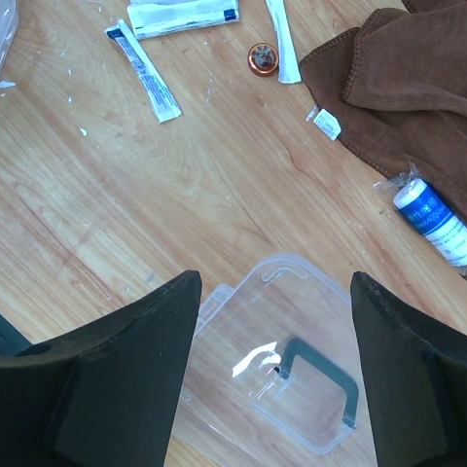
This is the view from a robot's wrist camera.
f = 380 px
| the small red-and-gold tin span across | 0.025 meters |
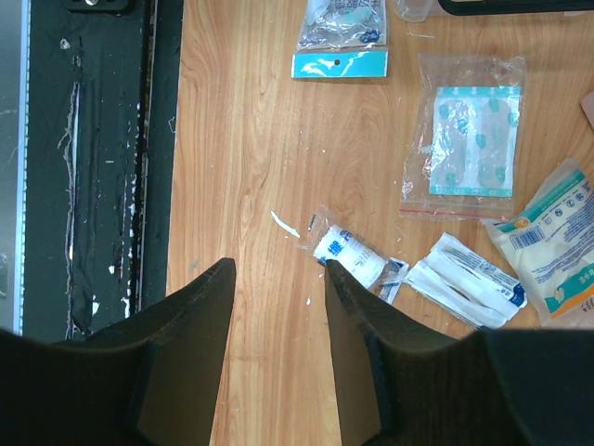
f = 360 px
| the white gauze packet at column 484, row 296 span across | 0.051 meters |
